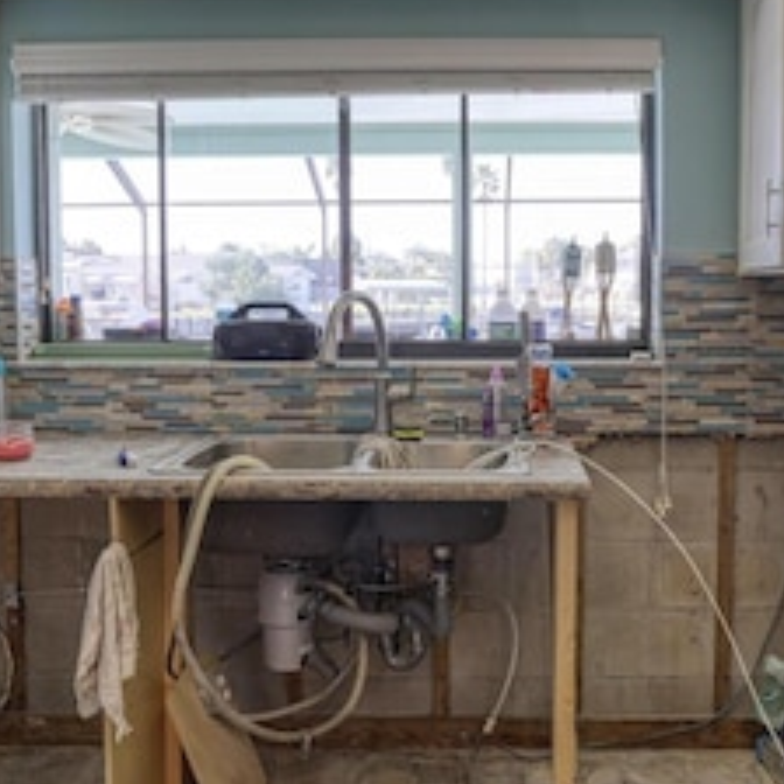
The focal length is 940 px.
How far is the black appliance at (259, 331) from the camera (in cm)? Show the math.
Edge pixels: (212, 332), (320, 332)
Real span ≈ 30.6 cm
Span in pixels = 320 − 212 = 108 px
Distance = focal length × real span ÷ span in pixels = 940 × 30.6 ÷ 108 = 266.3 cm
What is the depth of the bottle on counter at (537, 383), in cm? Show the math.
Edge pixels: (540, 341), (540, 436)
Real span ≈ 25.8 cm
Span in pixels = 436 − 341 = 95 px
Distance = focal length × real span ÷ span in pixels = 940 × 25.8 ÷ 95 = 255.3 cm
